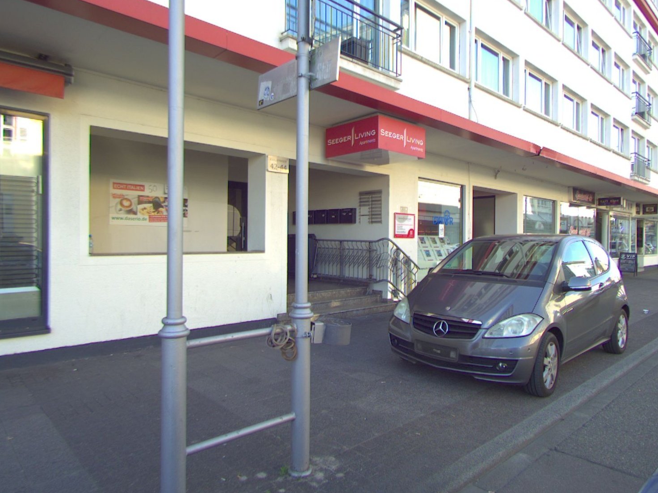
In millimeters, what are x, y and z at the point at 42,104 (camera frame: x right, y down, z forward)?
(-3210, -1534, 4904)

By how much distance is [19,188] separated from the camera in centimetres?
492

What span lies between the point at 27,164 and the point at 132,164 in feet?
8.49

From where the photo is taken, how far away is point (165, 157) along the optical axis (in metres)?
7.90

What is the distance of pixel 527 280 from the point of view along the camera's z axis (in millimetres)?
4631

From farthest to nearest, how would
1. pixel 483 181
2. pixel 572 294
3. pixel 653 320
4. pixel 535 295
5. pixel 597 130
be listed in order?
pixel 597 130, pixel 483 181, pixel 653 320, pixel 572 294, pixel 535 295

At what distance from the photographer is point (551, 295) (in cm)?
453

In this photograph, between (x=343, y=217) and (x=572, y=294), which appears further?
(x=343, y=217)

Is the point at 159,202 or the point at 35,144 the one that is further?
the point at 159,202

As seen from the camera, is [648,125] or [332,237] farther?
[648,125]

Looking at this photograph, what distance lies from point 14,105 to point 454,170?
877 cm

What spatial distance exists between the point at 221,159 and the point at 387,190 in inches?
133

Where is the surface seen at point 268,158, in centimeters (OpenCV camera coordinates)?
(-96, -134, 699)

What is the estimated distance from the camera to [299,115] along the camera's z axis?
111 inches

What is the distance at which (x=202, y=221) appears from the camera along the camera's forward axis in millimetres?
8360

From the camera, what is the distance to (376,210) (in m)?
9.28

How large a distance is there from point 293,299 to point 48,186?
4.22 metres

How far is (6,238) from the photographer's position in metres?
4.85

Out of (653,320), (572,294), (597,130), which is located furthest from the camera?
(597,130)

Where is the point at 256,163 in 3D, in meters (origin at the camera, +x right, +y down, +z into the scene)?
(-1.18, -1.29, 7.15)

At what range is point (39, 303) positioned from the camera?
5.02m

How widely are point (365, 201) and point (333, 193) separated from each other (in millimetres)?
995

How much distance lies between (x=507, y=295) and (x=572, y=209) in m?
14.9
